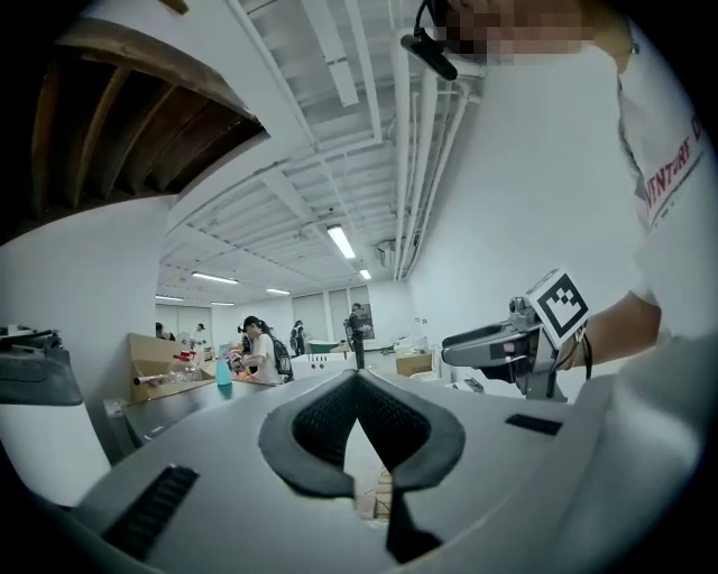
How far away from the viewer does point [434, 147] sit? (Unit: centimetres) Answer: It's 125.2 centimetres away.
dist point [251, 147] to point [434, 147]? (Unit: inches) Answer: Somewhere around 61.9 inches.
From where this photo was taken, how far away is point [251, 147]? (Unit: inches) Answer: I'd say 35.9 inches.
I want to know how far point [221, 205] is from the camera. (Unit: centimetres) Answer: Its depth is about 163.9 centimetres.
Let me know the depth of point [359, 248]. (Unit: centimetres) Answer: 368.2 centimetres.
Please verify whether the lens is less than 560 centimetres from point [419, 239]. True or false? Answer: True.
